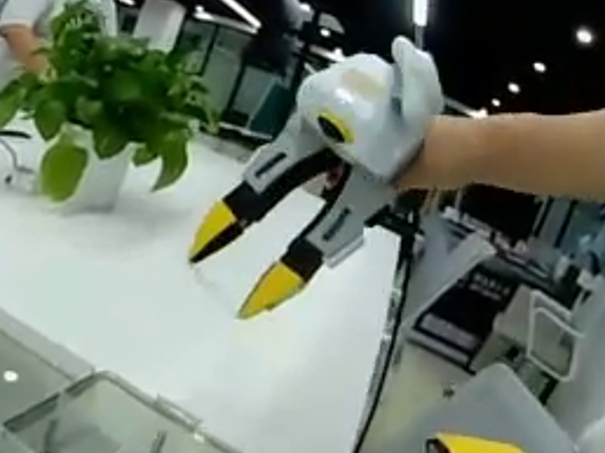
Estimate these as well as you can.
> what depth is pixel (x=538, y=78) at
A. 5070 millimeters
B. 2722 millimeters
A. 5070 millimeters
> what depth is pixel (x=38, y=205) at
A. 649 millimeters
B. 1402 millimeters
A. 649 millimeters
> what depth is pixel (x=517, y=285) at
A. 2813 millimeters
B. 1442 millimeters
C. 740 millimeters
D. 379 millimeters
A. 2813 millimeters
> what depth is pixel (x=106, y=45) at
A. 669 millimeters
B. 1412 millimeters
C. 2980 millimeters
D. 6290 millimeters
A. 669 millimeters
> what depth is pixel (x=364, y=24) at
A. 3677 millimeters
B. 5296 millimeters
B. 5296 millimeters
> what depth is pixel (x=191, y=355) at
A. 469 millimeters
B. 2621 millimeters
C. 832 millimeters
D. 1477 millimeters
A. 469 millimeters
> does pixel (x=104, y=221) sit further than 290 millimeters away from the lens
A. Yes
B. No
A. Yes
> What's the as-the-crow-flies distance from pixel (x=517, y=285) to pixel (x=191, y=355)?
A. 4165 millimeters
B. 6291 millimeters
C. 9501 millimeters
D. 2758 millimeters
D. 2758 millimeters
